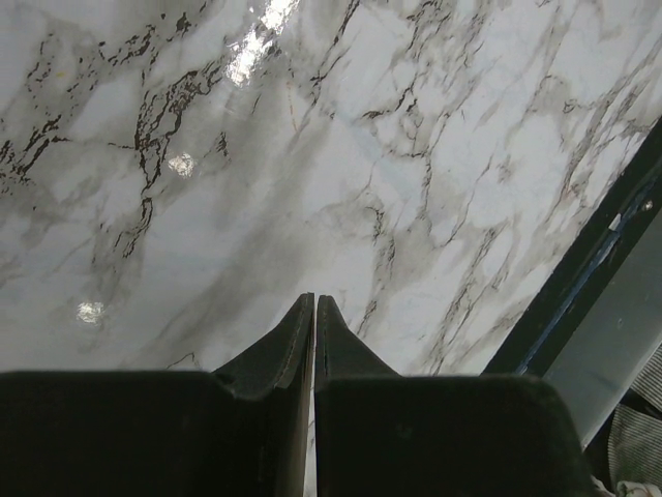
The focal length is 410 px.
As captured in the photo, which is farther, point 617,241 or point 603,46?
point 617,241

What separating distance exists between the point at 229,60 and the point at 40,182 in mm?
65

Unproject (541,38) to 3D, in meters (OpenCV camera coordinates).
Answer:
(0.106, -0.109, 0.204)

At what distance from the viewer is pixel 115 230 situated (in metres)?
0.127

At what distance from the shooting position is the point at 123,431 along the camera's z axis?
0.103ft

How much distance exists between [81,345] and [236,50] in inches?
4.31

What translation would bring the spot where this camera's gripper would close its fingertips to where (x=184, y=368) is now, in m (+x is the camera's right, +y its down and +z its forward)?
(-0.054, 0.027, 0.013)

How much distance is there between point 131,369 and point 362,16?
154mm

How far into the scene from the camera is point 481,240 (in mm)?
249

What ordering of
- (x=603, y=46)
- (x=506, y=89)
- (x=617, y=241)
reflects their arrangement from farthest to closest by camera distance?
(x=617, y=241), (x=603, y=46), (x=506, y=89)

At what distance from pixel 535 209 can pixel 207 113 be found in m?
0.228

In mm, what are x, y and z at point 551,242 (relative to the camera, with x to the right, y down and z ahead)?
(167, -8, 308)

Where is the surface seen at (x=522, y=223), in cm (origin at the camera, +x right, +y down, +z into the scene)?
(12.6, -2.0, 26.9)

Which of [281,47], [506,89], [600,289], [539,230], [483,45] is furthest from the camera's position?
[600,289]

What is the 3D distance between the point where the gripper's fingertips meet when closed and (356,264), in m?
0.051

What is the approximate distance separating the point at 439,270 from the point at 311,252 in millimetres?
94

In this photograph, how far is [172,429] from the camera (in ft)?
0.103

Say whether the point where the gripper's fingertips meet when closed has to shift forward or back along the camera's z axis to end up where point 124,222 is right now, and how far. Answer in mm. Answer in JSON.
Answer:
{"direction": "back", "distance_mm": 22}

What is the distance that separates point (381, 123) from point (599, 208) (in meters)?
0.261

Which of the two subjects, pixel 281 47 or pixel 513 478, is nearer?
pixel 513 478

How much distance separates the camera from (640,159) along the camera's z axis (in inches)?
13.51

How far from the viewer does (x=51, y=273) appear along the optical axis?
12.1 cm

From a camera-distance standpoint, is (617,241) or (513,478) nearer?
(513,478)

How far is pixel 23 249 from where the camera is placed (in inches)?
4.51

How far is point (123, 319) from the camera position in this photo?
5.52 inches

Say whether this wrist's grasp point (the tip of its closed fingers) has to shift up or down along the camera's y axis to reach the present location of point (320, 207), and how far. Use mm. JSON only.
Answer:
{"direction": "up", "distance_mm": 38}

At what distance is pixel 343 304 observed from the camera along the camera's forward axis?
0.201 meters
